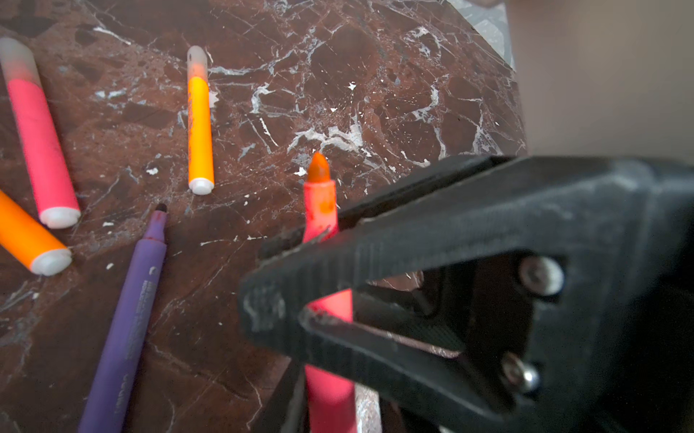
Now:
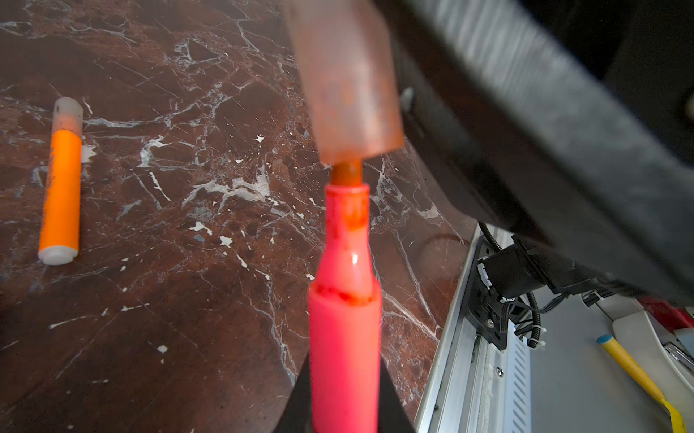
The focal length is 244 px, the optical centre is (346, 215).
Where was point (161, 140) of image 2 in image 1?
[266, 87]
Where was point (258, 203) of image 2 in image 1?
[352, 153]
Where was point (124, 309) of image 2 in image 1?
[249, 238]
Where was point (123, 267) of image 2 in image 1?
[245, 203]
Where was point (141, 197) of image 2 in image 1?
[254, 141]
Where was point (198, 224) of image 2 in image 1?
[301, 170]
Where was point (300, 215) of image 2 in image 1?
[392, 169]
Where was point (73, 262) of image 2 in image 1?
[211, 193]
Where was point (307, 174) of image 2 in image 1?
[398, 126]
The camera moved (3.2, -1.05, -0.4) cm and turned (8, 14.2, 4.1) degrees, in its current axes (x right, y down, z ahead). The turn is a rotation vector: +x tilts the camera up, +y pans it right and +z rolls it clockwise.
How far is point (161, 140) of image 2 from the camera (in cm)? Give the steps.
Same point in image 1: (266, 87)
Lens distortion: small, but non-square pixels can throw off triangulation
Depth by eye ≈ 23.3 cm
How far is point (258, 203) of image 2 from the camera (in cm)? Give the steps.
Same point in image 1: (352, 153)
Lens distortion: small
Corrected for the turn = (352, 153) rotated by (-8, -14.2, -4.1) degrees = (288, 189)
Disparity in x = 288 - 258 = 30 px
Pixels from centre = 288 - 346 = -58 px
Depth = (focal length * move right - pixels from centre * move ahead) / disparity = (244 * 3.2 - (-58) * (-0.4)) / 30 = (780.8 - 23.2) / 30 = 757.6 / 30 = 25.3 cm
